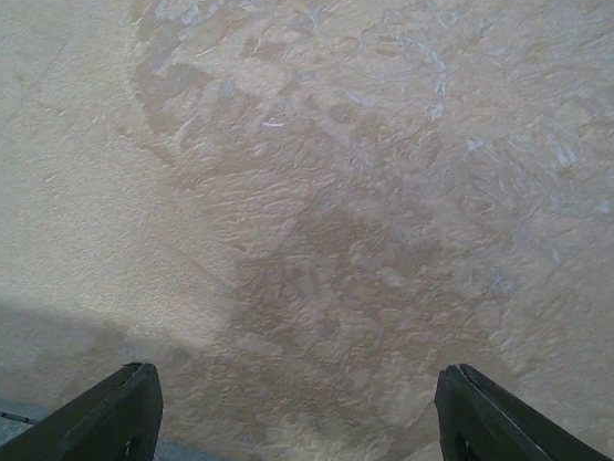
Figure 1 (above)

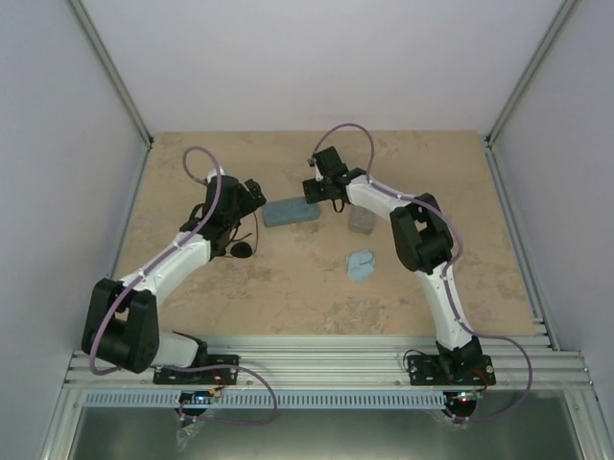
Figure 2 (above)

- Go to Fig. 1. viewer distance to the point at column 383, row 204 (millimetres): 126
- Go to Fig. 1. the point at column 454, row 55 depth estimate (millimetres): 133
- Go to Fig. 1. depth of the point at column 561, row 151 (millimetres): 124
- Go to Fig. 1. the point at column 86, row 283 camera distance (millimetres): 130
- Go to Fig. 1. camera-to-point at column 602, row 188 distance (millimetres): 121
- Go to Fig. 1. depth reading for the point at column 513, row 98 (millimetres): 129
